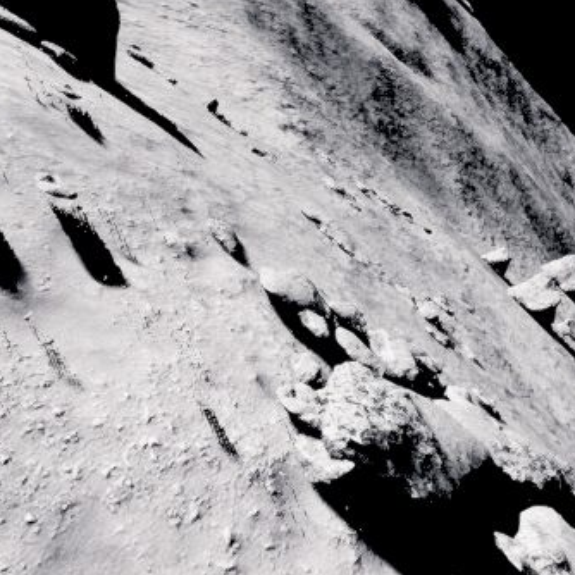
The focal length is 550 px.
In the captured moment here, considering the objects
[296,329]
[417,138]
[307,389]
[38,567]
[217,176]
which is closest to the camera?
[38,567]

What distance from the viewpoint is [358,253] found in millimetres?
19042

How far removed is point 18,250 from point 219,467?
10.8ft

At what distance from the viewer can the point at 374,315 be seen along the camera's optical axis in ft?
41.5

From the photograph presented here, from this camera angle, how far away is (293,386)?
633cm

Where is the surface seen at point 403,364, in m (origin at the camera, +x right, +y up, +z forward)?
(1.67, -1.16, 8.54)

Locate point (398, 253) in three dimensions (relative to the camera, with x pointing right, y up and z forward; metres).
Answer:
(4.59, 1.38, 24.83)

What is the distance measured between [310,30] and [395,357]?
229ft

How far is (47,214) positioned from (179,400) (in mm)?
3140

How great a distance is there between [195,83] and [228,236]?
72.4ft

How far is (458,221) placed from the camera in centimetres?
7347

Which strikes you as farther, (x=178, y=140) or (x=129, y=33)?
(x=129, y=33)

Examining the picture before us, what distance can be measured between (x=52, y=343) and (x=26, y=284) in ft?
2.78

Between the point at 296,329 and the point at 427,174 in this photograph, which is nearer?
the point at 296,329

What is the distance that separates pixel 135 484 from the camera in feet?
14.9

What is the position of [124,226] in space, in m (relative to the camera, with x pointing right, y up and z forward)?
(-2.42, 0.90, 7.91)

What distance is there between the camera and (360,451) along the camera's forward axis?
553 centimetres

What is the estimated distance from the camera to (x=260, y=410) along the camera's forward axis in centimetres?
609

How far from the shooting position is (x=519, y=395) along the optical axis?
18.5 meters

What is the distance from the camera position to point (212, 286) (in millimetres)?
7895

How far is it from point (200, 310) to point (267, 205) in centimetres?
810

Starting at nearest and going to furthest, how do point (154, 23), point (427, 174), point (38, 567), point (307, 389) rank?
point (38, 567) → point (307, 389) → point (154, 23) → point (427, 174)

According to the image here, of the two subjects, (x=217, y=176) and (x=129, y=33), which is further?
(x=129, y=33)
